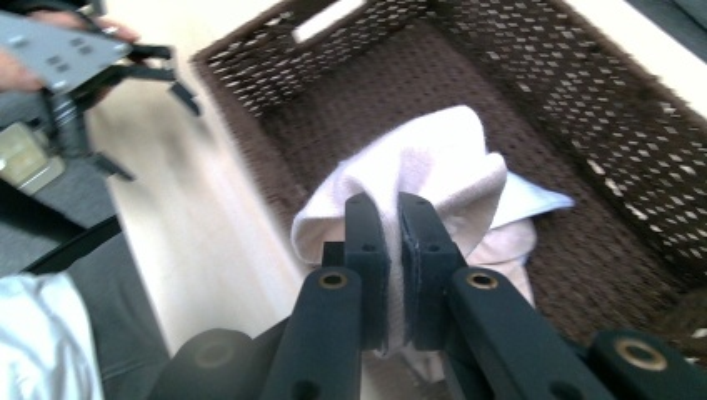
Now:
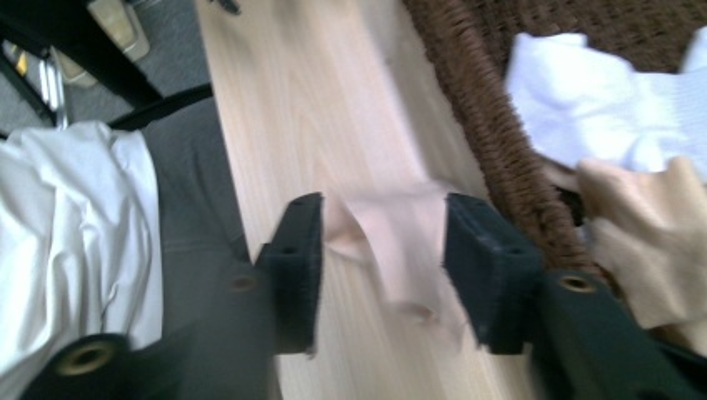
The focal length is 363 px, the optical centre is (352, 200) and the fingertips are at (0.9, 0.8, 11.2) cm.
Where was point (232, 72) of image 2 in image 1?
[140, 217]
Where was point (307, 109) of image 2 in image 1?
[205, 238]
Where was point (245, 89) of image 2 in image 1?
[153, 228]
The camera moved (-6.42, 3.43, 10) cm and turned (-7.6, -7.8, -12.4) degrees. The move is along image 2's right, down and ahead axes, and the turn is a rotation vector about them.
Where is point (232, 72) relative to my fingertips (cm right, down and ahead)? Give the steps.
In image 1: (140, 217)
Lens distortion: small
Corrected for the turn = (140, 217) rotated by (7.6, 7.8, 12.4) degrees = (206, 131)
Disparity in y = 131 − 72 = 59 px
Pixels from centre = 131 − 200 = -69 px
Depth = (focal length × move down − pixels from centre × move ahead) / disparity = (363 × 3.43 − (-69) × 10) / 59 = (1245.09 − (-690)) / 59 = 1935.09 / 59 = 32.8 cm
Right of the camera = (x − centre x) × depth / focal length = (232 − 352) × 32.8 / 363 = -10.8 cm
Down from the camera = (y − centre y) × depth / focal length = (72 − 200) × 32.8 / 363 = -11.6 cm
Offset = (right, down, depth) − fingertips = (-10.8, -11.6, 32.8) − (0.9, 0.8, 11.2) = (-11.7, -12.4, 21.6) cm
Would closing now pinch that exact spot? no
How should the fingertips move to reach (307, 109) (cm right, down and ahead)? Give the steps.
In image 1: (205, 238)
Lens distortion: small
Corrected for the turn = (205, 238) rotated by (7.6, 7.8, 12.4) degrees = (260, 164)
Disparity in y = 164 − 109 = 55 px
Pixels from centre = 164 − 200 = -36 px
Depth = (focal length × move down − pixels from centre × move ahead) / disparity = (363 × 3.43 − (-36) × 10) / 55 = (1245.09 − (-360)) / 55 = 1605.09 / 55 = 29.2 cm
Right of the camera = (x − centre x) × depth / focal length = (307 − 352) × 29.2 / 363 = -3.6 cm
Down from the camera = (y − centre y) × depth / focal length = (109 − 200) × 29.2 / 363 = -7.3 cm
Offset = (right, down, depth) − fingertips = (-3.6, -7.3, 29.2) − (0.9, 0.8, 11.2) = (-4.5, -8.1, 18.0) cm
Would closing now pinch that exact spot? no
